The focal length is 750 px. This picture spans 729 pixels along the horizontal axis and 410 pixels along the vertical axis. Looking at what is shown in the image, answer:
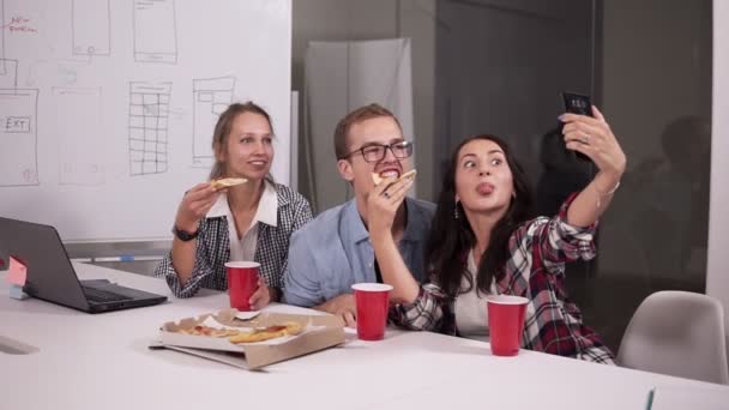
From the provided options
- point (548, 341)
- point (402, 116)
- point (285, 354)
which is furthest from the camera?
point (402, 116)

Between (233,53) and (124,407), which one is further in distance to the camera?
(233,53)

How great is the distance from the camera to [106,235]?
124 inches

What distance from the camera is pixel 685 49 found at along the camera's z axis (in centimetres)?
298

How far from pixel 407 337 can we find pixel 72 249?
191 cm

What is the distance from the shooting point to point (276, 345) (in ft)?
4.88

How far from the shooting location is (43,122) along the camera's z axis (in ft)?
9.95

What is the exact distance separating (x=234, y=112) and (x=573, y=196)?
54.7 inches

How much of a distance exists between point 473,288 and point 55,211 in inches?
75.6

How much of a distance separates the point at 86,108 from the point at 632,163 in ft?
7.49

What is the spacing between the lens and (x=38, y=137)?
302cm

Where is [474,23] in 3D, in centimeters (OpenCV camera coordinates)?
(55, -91, 374)

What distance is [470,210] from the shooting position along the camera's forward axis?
2.05 metres

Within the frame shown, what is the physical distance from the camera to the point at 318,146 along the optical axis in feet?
13.8

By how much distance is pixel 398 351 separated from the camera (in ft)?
5.23

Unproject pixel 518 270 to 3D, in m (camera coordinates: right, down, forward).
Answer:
(0.40, 0.17, 1.91)

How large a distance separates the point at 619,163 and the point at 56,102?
7.65ft

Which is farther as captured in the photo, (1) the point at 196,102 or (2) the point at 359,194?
(1) the point at 196,102

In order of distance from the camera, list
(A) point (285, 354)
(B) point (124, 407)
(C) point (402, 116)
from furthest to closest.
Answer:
(C) point (402, 116)
(A) point (285, 354)
(B) point (124, 407)

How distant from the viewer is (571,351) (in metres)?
1.85

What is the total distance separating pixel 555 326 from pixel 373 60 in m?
2.51

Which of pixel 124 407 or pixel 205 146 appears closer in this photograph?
pixel 124 407

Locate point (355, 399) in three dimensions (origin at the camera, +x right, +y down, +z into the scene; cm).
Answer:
(-2, 33, 127)
